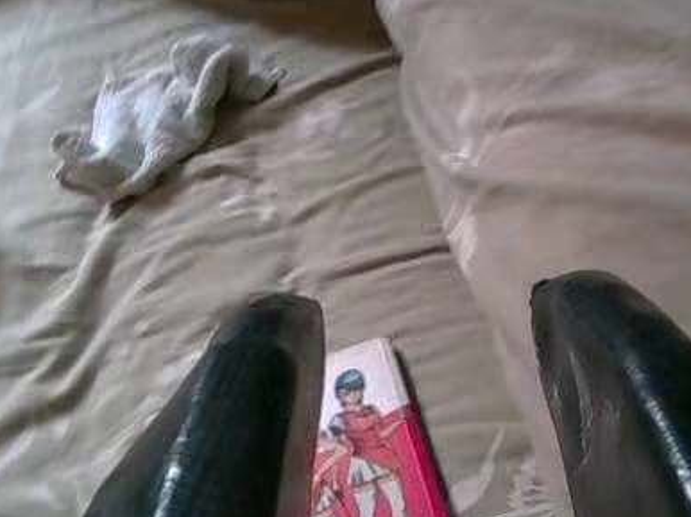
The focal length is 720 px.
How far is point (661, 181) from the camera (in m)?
0.29
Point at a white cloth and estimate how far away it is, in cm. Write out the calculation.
Pixel: (156, 115)
Edge pixels: (65, 185), (239, 45)
Apparent size = √((239 - 65)² + (185 - 45)²) = 223 px
True size ≈ 18.2 cm
Depth = focal length · true size / apparent size = 720 · 18.2 / 223 = 58.8 cm
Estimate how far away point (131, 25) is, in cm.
71.2
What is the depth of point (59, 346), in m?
0.47
